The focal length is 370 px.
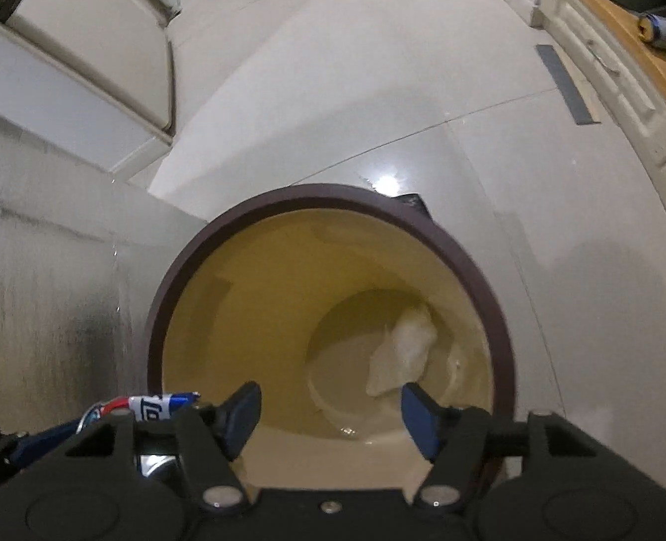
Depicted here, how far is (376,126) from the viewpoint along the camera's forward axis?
0.793m

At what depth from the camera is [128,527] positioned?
0.040m

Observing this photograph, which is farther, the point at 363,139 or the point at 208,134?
the point at 208,134

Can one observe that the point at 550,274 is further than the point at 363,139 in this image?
No

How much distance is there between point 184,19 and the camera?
112.9 cm

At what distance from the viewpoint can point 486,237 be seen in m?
0.681

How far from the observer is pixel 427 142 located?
0.750m

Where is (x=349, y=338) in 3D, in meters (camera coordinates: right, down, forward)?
(0.020, 0.082, 0.443)

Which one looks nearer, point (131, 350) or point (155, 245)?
point (131, 350)

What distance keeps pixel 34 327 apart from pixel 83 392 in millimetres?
97

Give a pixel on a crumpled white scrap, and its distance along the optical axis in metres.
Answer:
[401, 352], 0.404 metres

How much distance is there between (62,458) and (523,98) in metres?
0.923

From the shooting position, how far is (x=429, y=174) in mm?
738

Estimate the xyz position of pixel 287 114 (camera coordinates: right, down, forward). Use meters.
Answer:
(-0.114, -0.394, 0.870)

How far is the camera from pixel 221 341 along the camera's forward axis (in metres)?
0.303

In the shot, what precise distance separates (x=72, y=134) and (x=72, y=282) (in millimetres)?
663

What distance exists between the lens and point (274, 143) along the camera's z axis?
2.835ft

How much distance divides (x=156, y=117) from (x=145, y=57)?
245mm
